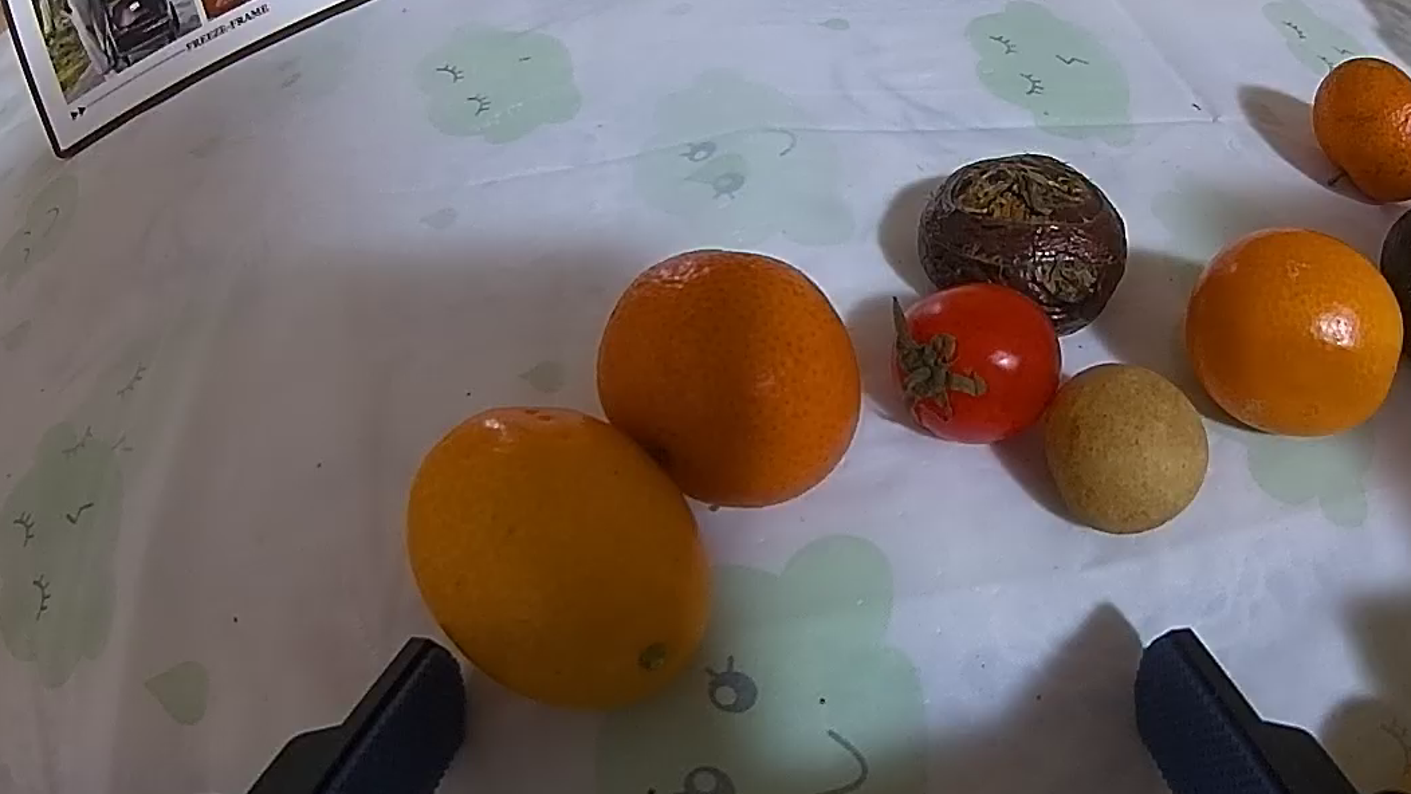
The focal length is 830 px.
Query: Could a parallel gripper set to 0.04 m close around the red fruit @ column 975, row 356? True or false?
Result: true
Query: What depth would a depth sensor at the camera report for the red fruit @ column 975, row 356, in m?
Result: 0.121 m
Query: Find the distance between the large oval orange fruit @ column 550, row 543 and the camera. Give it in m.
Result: 0.091 m
